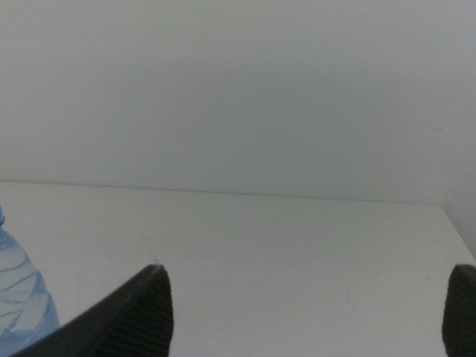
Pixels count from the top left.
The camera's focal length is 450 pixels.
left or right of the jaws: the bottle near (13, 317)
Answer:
Left.
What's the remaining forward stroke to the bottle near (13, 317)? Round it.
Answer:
9 centimeters.
